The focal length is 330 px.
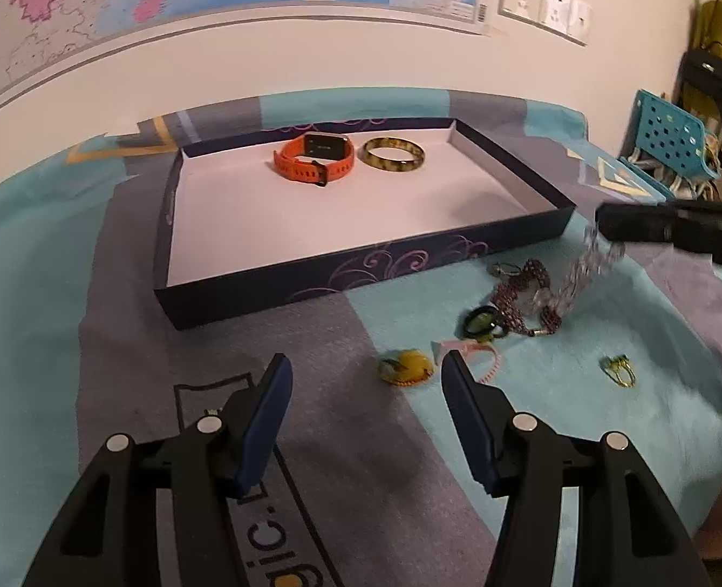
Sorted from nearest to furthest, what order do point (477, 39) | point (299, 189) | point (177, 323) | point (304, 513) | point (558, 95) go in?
point (304, 513), point (177, 323), point (299, 189), point (477, 39), point (558, 95)

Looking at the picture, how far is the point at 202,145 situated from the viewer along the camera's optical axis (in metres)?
0.259

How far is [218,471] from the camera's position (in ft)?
0.210

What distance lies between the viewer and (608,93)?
50.0cm

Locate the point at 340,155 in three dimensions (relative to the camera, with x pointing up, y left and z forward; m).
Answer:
(0.127, 0.020, 0.288)

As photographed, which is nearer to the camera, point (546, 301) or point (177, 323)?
point (177, 323)

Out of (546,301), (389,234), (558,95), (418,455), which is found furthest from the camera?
(558,95)

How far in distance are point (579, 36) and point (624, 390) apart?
62.9cm

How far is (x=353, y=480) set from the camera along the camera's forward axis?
0.398 feet

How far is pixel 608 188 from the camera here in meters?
0.329

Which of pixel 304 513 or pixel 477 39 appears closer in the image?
pixel 304 513

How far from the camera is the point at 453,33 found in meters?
0.336

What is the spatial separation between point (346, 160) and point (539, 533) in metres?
0.271

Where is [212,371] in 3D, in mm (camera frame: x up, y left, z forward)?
(-39, 73, 149)

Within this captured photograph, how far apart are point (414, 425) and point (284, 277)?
9.5 centimetres

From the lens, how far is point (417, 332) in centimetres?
17.4

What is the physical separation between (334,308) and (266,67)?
30.0 cm

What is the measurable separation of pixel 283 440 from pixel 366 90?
0.387m

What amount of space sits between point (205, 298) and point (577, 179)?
41.5 centimetres

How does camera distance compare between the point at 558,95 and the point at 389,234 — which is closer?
the point at 389,234

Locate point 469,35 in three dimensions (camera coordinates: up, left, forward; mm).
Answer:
(360, -153, 343)

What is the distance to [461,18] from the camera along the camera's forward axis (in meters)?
0.319

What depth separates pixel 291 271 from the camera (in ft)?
0.533
